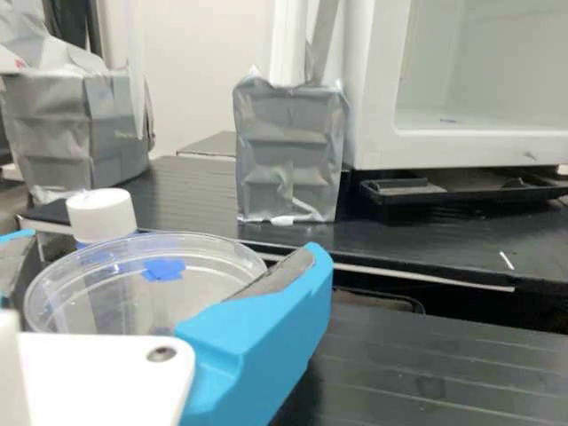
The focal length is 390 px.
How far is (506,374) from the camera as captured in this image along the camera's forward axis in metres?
0.170

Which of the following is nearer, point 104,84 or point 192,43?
point 104,84

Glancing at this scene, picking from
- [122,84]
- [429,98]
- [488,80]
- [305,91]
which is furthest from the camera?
[429,98]

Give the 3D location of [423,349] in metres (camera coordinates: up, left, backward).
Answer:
(-0.064, -0.064, -0.184)

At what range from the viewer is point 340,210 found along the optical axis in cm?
37.0

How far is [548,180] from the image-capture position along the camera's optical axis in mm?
433

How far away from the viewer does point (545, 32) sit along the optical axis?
0.485 meters

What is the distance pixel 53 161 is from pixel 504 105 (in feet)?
1.841

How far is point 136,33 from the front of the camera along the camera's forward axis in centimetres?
33.2

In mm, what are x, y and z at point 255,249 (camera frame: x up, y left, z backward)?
(-29, 25, -301)

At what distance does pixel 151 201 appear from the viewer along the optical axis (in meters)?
0.385

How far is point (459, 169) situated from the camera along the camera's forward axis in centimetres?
41.4

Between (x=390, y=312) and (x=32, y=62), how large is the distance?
1.268ft

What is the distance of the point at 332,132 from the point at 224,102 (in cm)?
83.9

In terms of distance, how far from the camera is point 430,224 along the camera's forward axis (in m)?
0.341

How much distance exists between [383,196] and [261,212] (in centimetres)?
10.5

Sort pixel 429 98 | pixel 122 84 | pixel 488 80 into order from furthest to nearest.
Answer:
1. pixel 429 98
2. pixel 488 80
3. pixel 122 84

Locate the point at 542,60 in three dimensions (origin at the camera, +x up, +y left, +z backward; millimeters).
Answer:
(190, -319, -489)

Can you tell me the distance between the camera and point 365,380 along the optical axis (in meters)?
0.165

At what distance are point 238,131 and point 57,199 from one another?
21.2 centimetres

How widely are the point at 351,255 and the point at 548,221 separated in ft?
0.676

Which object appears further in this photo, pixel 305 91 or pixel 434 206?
pixel 434 206

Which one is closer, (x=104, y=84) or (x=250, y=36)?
(x=104, y=84)
